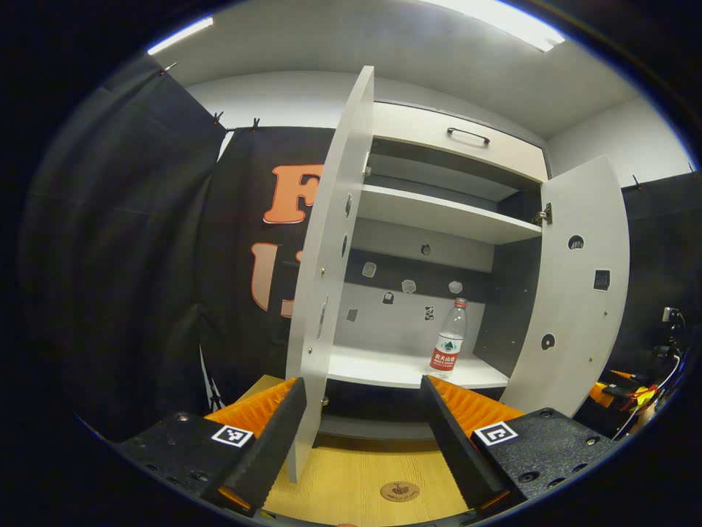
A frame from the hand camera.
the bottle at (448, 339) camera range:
46.7 cm
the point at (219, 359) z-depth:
86.1 cm
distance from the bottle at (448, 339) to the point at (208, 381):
107.7 cm
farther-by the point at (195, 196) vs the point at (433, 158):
26.5 cm
